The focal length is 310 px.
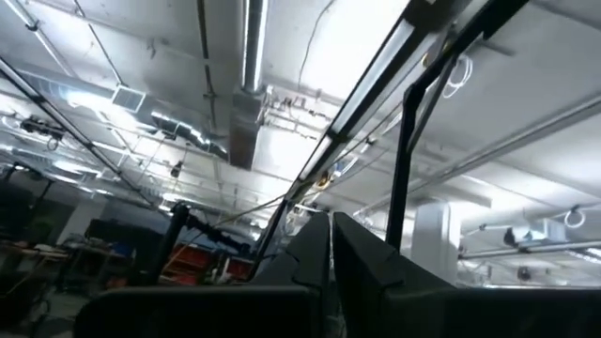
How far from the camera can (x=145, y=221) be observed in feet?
15.37

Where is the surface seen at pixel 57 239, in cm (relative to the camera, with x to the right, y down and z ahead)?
(-339.1, 94.1, 415.5)

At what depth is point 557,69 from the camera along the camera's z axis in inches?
55.09

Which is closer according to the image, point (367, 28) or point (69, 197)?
point (367, 28)

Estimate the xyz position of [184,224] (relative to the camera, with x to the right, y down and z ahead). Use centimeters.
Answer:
(-47.1, 21.0, 120.4)

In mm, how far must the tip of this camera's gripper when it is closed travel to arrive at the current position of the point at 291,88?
2082

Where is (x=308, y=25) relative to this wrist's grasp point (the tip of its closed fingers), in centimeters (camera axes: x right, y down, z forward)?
(1.8, -79.1, 149.2)

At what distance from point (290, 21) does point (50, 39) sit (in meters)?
2.11

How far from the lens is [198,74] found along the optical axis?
7.654 feet

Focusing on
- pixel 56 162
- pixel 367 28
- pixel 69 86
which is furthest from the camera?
pixel 56 162

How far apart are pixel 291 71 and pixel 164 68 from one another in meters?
1.10

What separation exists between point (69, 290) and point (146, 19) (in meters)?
3.88

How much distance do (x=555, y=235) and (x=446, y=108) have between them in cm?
206.0

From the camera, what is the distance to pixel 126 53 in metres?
2.31

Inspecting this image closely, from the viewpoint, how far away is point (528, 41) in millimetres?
1328

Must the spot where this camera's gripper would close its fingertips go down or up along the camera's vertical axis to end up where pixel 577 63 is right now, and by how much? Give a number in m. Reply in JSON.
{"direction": "up", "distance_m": 0.506}

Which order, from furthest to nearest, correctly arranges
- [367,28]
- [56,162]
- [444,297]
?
[56,162] > [367,28] > [444,297]

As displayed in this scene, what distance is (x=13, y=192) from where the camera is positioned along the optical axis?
346.9cm

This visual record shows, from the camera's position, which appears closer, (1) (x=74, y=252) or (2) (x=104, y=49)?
(2) (x=104, y=49)

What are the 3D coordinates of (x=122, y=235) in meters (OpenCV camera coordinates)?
(-2.663, 0.934, 4.448)

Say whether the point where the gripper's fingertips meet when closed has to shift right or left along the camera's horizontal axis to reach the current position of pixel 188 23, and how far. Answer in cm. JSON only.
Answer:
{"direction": "left", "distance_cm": 73.2}

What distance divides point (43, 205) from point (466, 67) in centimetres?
532.7

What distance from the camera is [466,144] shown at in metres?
2.05

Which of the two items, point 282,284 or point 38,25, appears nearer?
point 282,284

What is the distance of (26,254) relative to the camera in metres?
3.83

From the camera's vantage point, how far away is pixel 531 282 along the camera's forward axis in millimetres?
3546

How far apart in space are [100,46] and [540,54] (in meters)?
2.83
